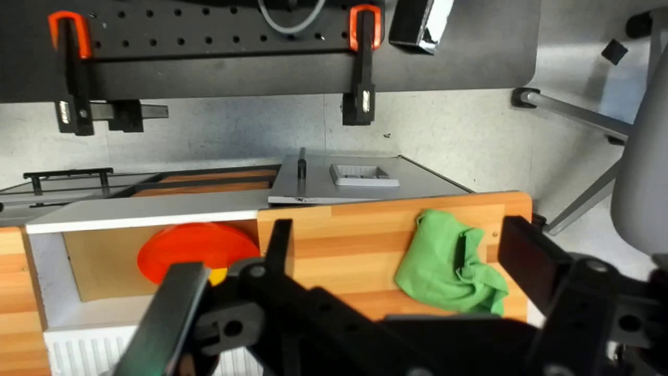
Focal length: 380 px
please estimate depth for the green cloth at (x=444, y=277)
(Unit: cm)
55.9cm.
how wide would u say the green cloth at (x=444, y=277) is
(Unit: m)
0.149m.
